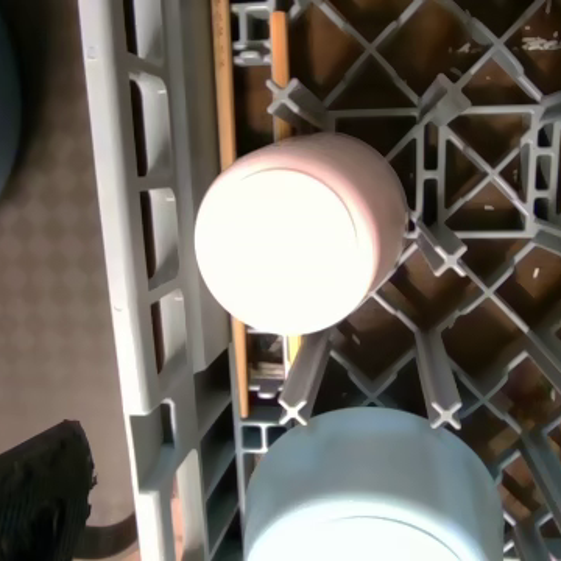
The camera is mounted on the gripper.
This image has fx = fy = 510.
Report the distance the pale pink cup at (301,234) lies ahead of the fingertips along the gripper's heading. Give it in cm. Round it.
7 cm
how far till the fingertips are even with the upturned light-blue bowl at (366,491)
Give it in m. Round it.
0.06 m
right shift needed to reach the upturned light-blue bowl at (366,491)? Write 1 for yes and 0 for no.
1
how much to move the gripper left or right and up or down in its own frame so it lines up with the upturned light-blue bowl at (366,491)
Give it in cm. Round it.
1 cm right, 8 cm down
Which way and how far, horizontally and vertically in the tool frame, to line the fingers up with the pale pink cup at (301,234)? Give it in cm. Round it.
1 cm left, 2 cm up
